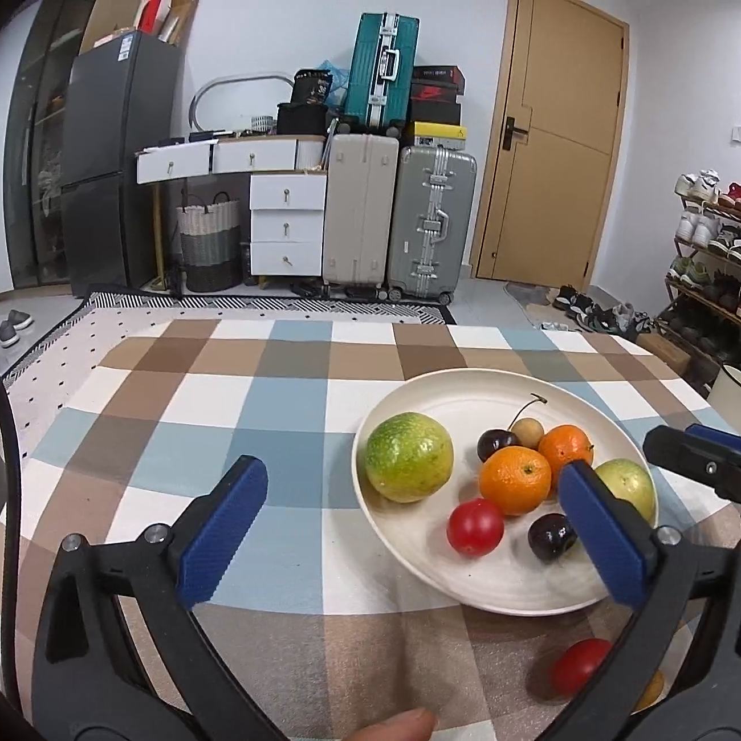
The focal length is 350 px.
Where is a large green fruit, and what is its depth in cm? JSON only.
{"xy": [409, 457], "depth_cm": 16.4}
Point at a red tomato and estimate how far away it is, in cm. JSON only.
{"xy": [474, 526], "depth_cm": 15.0}
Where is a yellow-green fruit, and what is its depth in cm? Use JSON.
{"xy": [630, 490], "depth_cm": 15.0}
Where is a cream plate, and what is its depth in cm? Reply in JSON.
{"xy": [423, 553], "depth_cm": 15.9}
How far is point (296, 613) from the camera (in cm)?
12.4
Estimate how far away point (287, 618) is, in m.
0.12
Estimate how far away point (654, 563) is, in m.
0.06
